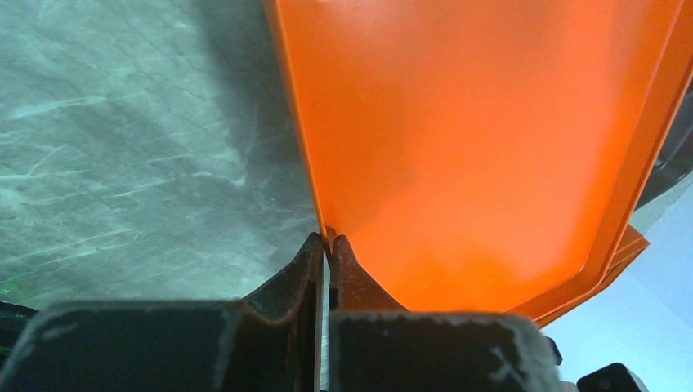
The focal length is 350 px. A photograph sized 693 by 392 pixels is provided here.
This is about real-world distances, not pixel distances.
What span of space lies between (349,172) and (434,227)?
62 mm

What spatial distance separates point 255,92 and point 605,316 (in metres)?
1.037

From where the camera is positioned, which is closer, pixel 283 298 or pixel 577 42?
pixel 283 298

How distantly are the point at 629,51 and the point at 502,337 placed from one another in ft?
0.621

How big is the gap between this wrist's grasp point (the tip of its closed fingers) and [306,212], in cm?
6.1

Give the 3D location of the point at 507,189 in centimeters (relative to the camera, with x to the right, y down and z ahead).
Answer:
(8.5, -0.5, 18.4)

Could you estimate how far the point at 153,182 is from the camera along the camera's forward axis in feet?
0.487

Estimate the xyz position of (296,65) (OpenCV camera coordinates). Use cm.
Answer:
(-1.6, -4.4, 11.6)

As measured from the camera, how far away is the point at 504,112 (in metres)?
0.153

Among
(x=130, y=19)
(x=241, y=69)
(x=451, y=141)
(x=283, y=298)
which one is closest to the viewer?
(x=283, y=298)

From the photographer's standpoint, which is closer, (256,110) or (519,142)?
(256,110)

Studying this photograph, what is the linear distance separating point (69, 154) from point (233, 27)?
7.5 cm

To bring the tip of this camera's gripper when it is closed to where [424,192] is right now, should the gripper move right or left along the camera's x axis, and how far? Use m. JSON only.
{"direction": "right", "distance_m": 0.043}

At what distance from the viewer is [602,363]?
31.78 inches

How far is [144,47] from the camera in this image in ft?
0.368

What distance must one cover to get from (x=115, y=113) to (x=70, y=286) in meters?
0.101

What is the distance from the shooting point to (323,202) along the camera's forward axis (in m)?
0.149

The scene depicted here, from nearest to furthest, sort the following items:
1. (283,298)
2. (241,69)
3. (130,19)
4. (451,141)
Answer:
(283,298), (130,19), (241,69), (451,141)

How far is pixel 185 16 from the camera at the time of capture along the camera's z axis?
0.111 metres

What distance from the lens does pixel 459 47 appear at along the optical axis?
0.421ft

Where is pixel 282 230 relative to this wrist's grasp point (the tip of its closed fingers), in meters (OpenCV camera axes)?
(-0.031, 0.002, 0.059)

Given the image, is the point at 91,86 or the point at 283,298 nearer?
the point at 283,298

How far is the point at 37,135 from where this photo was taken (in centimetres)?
11.7

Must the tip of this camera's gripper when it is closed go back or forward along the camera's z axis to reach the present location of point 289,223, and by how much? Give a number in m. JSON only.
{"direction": "forward", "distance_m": 0.058}

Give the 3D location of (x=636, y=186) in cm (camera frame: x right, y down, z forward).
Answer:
(17.8, -0.7, 21.3)

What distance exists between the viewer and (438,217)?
0.582 feet

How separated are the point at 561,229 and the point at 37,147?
27.0 cm
